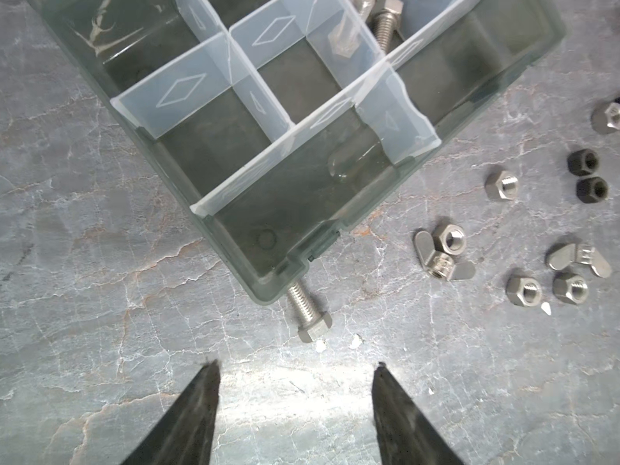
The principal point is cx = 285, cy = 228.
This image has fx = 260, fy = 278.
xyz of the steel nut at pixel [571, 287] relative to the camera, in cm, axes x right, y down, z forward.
[25.1, 5.0, 23.7]

